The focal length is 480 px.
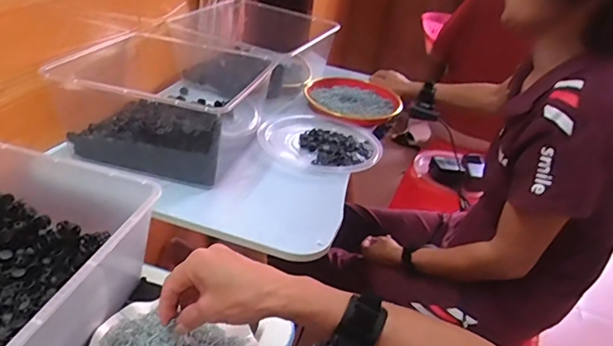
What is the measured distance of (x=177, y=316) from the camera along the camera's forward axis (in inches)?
18.58

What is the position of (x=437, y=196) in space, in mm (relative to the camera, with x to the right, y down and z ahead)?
(363, 65, 1331)

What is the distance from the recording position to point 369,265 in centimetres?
98.3

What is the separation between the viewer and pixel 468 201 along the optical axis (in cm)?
125.6

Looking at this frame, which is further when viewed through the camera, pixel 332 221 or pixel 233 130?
pixel 233 130

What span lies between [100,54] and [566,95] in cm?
78.8

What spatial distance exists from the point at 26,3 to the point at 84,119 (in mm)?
263

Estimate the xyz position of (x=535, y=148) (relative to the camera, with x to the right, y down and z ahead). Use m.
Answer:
(0.319, -0.033, 0.676)

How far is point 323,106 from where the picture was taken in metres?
1.08

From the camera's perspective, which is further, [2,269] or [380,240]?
[380,240]

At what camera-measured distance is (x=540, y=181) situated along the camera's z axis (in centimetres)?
66.9

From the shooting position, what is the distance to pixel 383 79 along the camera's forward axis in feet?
4.12

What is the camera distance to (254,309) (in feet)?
1.40

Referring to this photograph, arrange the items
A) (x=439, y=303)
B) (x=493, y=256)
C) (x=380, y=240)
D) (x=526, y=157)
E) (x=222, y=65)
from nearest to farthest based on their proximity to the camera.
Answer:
(x=526, y=157)
(x=493, y=256)
(x=439, y=303)
(x=380, y=240)
(x=222, y=65)

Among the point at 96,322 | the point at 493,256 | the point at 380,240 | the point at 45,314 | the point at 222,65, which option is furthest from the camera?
the point at 222,65

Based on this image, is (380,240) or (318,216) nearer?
(318,216)

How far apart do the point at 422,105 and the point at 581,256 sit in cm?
59.6

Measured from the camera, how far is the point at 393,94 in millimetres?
1211

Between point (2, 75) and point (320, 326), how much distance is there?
603 millimetres

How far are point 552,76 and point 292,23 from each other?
3.257ft

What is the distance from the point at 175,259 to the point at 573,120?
1.08 meters

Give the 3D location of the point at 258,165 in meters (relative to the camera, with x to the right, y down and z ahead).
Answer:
(-0.085, -0.013, 0.835)

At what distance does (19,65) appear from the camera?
2.333 feet
